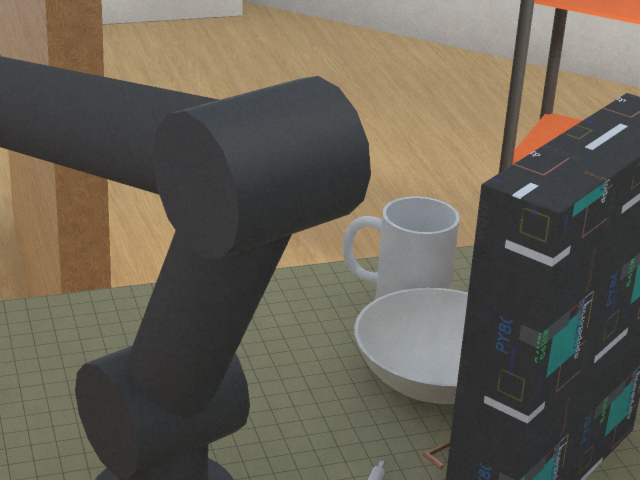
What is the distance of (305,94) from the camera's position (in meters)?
0.74

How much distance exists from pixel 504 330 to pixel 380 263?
0.34m

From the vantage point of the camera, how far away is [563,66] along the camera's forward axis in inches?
149.72

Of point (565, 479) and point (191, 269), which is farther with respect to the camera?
point (565, 479)

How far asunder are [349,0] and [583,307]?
3.18 metres

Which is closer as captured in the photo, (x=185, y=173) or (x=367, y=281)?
(x=185, y=173)

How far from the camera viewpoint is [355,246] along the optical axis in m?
2.90

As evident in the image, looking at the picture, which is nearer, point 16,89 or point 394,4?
point 16,89

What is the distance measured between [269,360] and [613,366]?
0.31 m

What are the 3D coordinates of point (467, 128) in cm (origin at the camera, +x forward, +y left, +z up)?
(344.3, -37.7, 28.5)

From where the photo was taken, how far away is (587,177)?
0.88 meters

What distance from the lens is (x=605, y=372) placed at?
1013mm

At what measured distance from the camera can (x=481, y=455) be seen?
0.96 m

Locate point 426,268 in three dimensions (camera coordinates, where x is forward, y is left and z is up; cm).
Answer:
(121.0, -9.6, -2.6)

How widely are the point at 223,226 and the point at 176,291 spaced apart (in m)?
0.10

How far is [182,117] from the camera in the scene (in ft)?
2.34

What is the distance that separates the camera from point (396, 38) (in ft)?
13.00

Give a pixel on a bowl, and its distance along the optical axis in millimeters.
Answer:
[415, 341], 1205 millimeters
